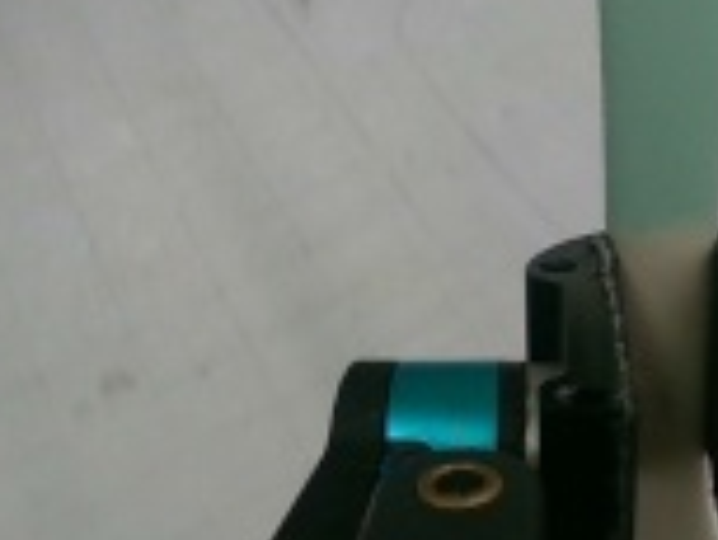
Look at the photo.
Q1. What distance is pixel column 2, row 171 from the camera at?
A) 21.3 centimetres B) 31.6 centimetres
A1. B

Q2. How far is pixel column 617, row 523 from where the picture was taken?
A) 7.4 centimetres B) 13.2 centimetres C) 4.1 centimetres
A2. A

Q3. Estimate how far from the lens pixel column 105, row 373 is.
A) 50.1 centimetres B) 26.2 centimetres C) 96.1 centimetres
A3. B

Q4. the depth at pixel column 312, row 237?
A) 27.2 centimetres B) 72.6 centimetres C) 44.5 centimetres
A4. A

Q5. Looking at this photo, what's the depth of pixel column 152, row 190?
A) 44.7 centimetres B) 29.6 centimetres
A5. B

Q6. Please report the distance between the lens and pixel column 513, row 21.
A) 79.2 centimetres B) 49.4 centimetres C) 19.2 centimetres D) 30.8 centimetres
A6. D

